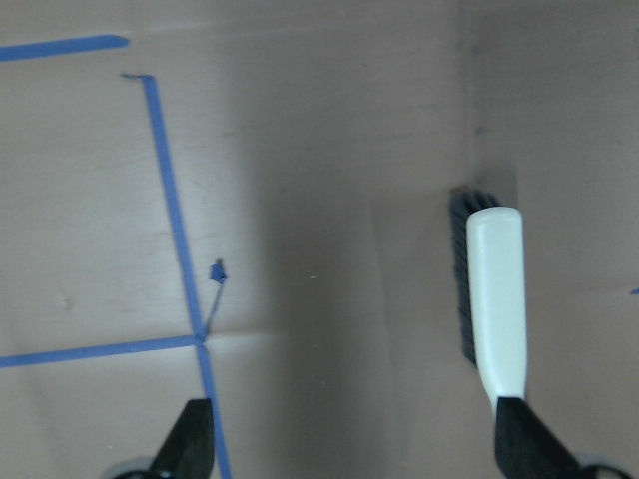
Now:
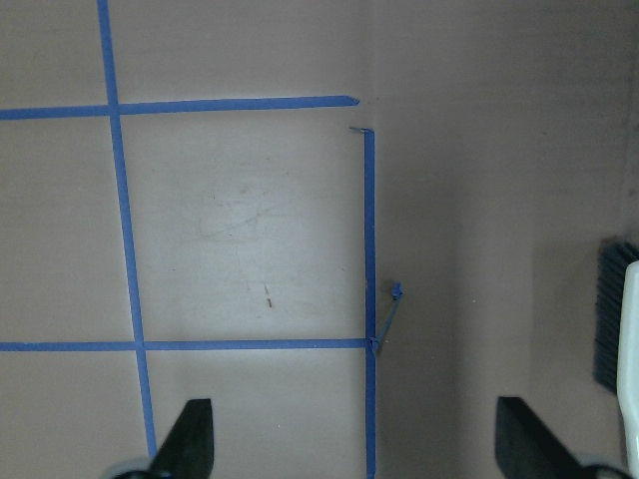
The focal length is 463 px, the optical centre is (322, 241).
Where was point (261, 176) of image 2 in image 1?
[23, 149]
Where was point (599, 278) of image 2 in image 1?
[454, 236]
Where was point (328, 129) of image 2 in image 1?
[97, 81]
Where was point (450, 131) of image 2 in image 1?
[250, 71]
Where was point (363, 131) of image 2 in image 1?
[141, 79]
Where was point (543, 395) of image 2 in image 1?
[408, 376]
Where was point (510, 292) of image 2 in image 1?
[353, 263]
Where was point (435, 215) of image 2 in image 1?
[249, 178]
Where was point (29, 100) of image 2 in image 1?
out of view
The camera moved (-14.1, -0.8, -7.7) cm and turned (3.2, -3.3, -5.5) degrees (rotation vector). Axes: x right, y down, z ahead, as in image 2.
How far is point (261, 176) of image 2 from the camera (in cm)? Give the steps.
In image 1: (23, 149)
Lens distortion: small
With the camera's turn undone = (23, 149) rotated by (-3.2, 3.3, 5.5) degrees = (71, 153)
Parallax in x = 71 − 261 = -190 px
Pixels from centre = 71 − 322 = -251 px
Depth = (focal length × move right − pixels from centre × move ahead) ÷ parallax = (463 × (-14.1) − (-251) × (-7.7)) ÷ (-190) = (-6528.3 − 1932.7) ÷ (-190) = -8461 ÷ (-190) = 44.5 cm
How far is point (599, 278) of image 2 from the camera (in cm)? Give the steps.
In image 1: (454, 236)
Lens distortion: small
With the camera's turn undone = (454, 236) rotated by (-3.2, 3.3, 5.5) degrees = (482, 276)
Parallax in x = 482 − 599 = -117 px
Pixels from centre = 482 − 322 = 160 px
Depth = (focal length × move right − pixels from centre × move ahead) ÷ parallax = (463 × (-14.1) − 160 × (-7.7)) ÷ (-117) = (-6528.3 − (-1232)) ÷ (-117) = -5296.3 ÷ (-117) = 45.3 cm
